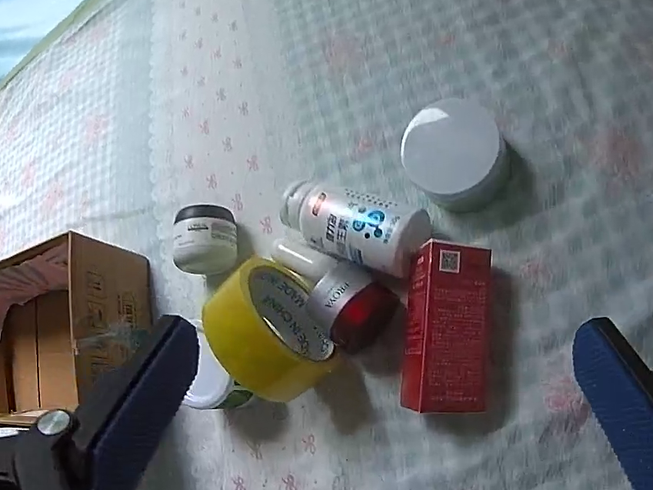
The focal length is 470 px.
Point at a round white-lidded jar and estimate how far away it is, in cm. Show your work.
Location: (455, 153)
Endpoints: (424, 192), (491, 112)
Span in pixels = sqrt((491 - 424)^2 + (192 - 112)^2) = 104 px
Actual span: about 6.9 cm
Distance from the camera = focal length * actual span / span in pixels = 470 * 6.9 / 104 = 31.2 cm
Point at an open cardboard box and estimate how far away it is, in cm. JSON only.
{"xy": [52, 328], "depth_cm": 44.6}
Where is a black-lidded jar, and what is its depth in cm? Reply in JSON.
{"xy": [205, 239], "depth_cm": 35.2}
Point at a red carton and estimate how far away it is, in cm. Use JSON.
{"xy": [447, 328], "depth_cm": 26.3}
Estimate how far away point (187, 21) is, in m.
0.525
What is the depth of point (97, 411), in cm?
7.0
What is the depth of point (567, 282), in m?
0.283
